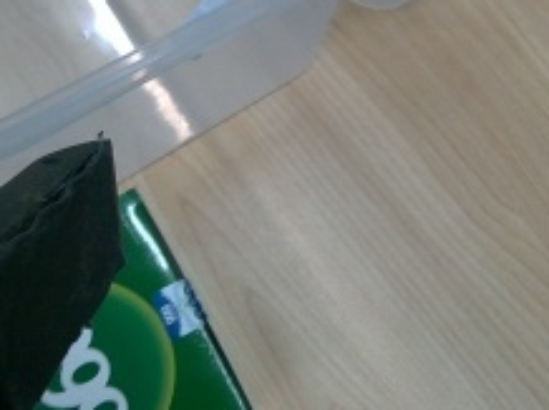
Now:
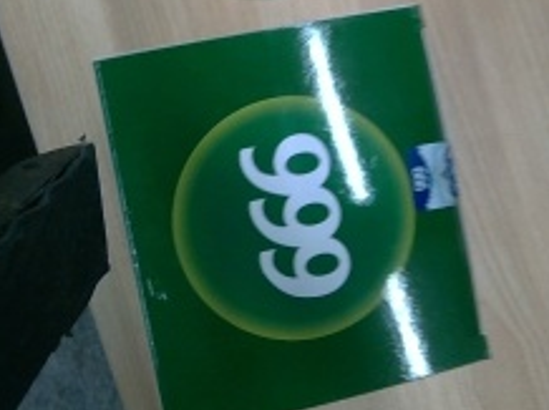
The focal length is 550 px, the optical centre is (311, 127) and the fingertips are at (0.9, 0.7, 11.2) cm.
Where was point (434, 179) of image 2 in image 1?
[180, 311]
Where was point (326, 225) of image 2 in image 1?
[99, 377]
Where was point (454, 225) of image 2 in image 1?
[207, 344]
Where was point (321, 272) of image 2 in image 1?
out of view
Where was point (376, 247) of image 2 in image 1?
[145, 383]
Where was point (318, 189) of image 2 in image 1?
[87, 351]
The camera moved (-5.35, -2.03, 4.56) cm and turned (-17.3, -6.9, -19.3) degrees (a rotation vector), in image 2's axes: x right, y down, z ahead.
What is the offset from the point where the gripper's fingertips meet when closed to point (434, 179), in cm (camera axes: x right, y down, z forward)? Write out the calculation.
Match in image 1: (180, 311)
Lens distortion: small
Without the rotation = (180, 311) rotated by (17.3, 6.9, 19.3) degrees = (229, 100)
Parallax in x = 229 − 434 = -205 px
Pixels from centre = 229 − 311 = -82 px
Depth = (focal length × move right − pixels from centre × move ahead) ÷ parallax = (550 × (-5.35) − (-82) × 4.56) ÷ (-205) = (-2942.5 − (-373.92)) ÷ (-205) = -2568.58 ÷ (-205) = 12.5 cm
Right of the camera = (x − centre x) × depth ÷ focal length = (434 − 311) × 12.5 ÷ 550 = 2.8 cm
Down from the camera = (y − centre y) × depth ÷ focal length = (179 − 127) × 12.5 ÷ 550 = 1.2 cm
Offset = (right, down, depth) − fingertips = (2.8, 1.2, 12.5) − (0.9, 0.7, 11.2) = (1.9, 0.5, 1.3) cm
Would the fingertips close on that exact spot? maybe
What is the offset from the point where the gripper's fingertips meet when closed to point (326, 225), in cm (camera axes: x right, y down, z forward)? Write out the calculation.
Match in image 1: (99, 377)
Lens distortion: small
Without the rotation = (99, 377) rotated by (17.3, 6.9, 19.3) degrees = (146, 130)
Parallax in x = 146 − 326 = -180 px
Pixels from centre = 146 − 311 = -165 px
Depth = (focal length × move right − pixels from centre × move ahead) ÷ parallax = (550 × (-5.35) − (-165) × 4.56) ÷ (-180) = (-2942.5 − (-752.4)) ÷ (-180) = -2190.1 ÷ (-180) = 12.2 cm
Right of the camera = (x − centre x) × depth ÷ focal length = (326 − 311) × 12.2 ÷ 550 = 0.3 cm
Down from the camera = (y − centre y) × depth ÷ focal length = (225 − 127) × 12.2 ÷ 550 = 2.2 cm
Offset = (right, down, depth) − fingertips = (0.3, 2.2, 12.2) − (0.9, 0.7, 11.2) = (-0.6, 1.5, 1.0) cm
Would the fingertips close on that exact spot? maybe
